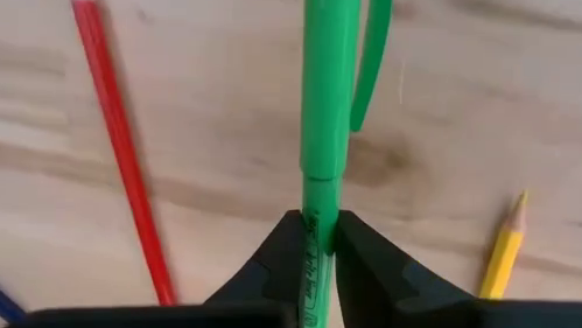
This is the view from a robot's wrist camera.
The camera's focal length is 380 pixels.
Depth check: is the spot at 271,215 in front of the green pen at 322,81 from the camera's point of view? nope
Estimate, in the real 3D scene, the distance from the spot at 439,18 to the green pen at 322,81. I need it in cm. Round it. 5
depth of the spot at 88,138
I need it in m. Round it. 0.14
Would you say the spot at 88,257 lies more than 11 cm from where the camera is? yep
